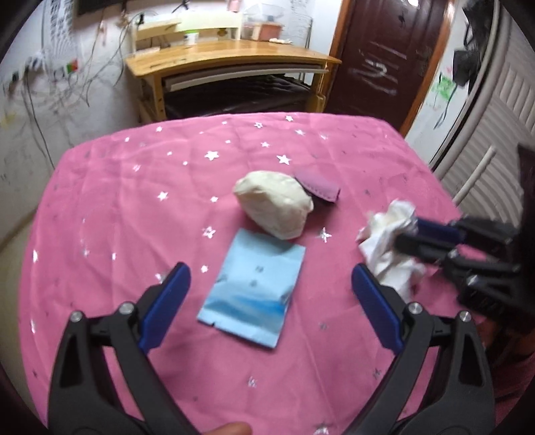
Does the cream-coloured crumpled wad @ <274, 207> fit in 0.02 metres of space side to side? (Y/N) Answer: N.
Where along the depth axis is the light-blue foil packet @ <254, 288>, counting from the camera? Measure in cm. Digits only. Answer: 11.7
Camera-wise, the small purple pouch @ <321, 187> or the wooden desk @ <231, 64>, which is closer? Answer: small purple pouch
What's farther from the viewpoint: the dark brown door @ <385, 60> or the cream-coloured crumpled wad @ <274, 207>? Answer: dark brown door
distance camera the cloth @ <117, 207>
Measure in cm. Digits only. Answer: 15.1
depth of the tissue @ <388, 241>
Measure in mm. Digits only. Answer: 130
